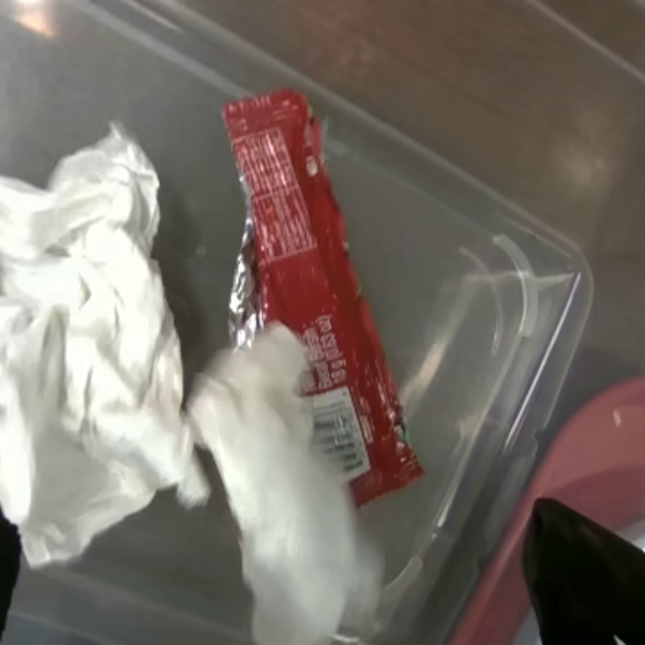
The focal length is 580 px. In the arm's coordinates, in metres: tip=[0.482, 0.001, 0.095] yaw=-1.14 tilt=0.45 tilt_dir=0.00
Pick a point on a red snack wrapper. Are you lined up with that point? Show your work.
Red snack wrapper: pixel (296, 283)
Spot straight below the gripper: (225, 445)
Offset right in the image ≈ 0.024 m
Offset up in the image ≈ 0.043 m
Image right, in the arm's axes = (cos(yaw), sin(yaw)) = (cos(-1.14), sin(-1.14)) = (0.418, -0.909)
Image up, in the arm's axes = (-sin(yaw), cos(yaw)) = (0.909, 0.418)
Move = offset right * image right + offset up * image up = 0.024 * (0.418, -0.909) + 0.043 * (0.909, 0.418) = (0.049, -0.004) m
New position = tip + move = (0.482, 0.001) + (0.049, -0.004) = (0.531, -0.003) m
Length of the move = sqrt(0.049^2 + (-0.004)^2) = 0.049 m
Lined up (within 0.02 m)? 0.049 >= 0.02, so no
